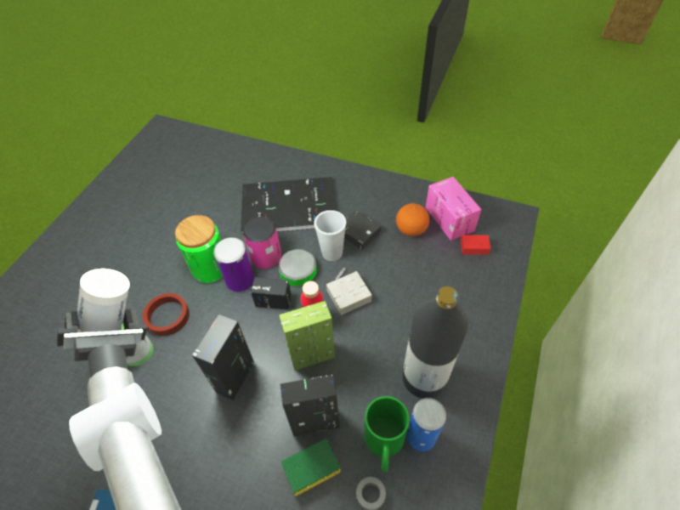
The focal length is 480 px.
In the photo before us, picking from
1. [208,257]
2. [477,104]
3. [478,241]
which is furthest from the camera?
[477,104]

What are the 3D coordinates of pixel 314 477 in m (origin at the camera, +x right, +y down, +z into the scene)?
(-0.045, 0.383, 0.834)

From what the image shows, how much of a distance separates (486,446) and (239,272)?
59.7cm

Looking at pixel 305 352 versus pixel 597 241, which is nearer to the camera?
pixel 305 352

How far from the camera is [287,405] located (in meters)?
0.775

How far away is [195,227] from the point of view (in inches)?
40.48

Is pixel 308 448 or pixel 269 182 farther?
pixel 269 182

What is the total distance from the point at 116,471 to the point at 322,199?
33.06 inches

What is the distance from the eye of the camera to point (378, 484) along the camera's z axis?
2.737 feet

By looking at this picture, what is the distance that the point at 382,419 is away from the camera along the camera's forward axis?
91.5 centimetres

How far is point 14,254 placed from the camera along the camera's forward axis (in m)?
1.993

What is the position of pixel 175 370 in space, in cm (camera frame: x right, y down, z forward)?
(-33.7, 23.6, 99.1)

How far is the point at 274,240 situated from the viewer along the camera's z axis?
1.077 metres

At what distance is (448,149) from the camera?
90.51 inches

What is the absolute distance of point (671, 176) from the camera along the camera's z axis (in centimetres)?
96.0

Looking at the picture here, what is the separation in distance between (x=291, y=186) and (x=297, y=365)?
0.505 m

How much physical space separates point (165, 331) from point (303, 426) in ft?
1.221
